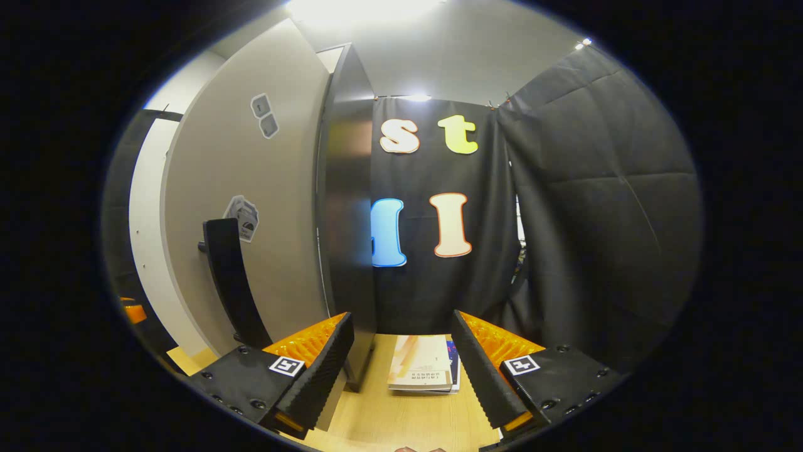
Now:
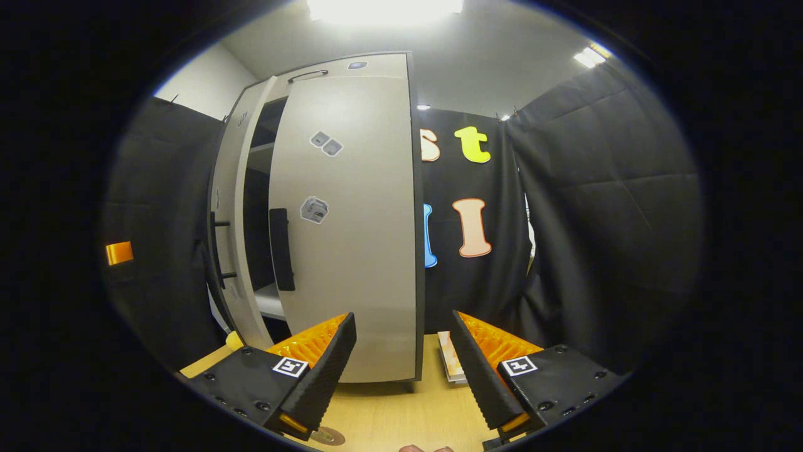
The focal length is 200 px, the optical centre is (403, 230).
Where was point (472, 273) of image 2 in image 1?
[448, 274]
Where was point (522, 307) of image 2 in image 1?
[506, 312]
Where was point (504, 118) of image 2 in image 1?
[497, 105]
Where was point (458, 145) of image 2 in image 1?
[441, 135]
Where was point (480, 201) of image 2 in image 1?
[462, 196]
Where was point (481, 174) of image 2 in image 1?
[466, 167]
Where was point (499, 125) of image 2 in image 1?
[491, 114]
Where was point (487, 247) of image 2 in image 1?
[466, 247]
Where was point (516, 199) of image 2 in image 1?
[505, 195]
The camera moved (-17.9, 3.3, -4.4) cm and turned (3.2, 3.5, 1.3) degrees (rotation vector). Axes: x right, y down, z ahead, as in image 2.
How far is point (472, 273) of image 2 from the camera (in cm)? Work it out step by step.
Match in image 1: (448, 274)
Lens distortion: too large to triangulate
Depth ≈ 93.5 cm
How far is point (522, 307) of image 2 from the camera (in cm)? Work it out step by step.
Match in image 1: (506, 312)
Lens distortion: too large to triangulate
Depth ≈ 92.0 cm
